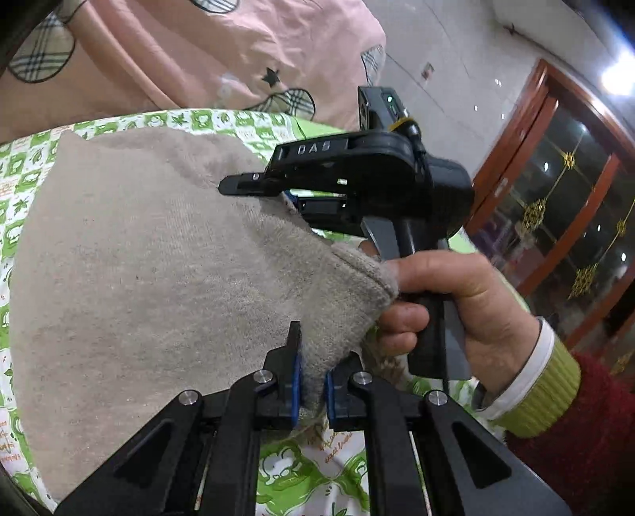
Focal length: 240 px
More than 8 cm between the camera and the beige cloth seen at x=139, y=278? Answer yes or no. Yes
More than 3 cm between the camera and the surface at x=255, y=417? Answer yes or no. Yes
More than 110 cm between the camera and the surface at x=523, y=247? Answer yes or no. Yes
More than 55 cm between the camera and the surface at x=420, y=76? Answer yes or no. Yes
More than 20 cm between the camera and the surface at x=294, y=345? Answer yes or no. No
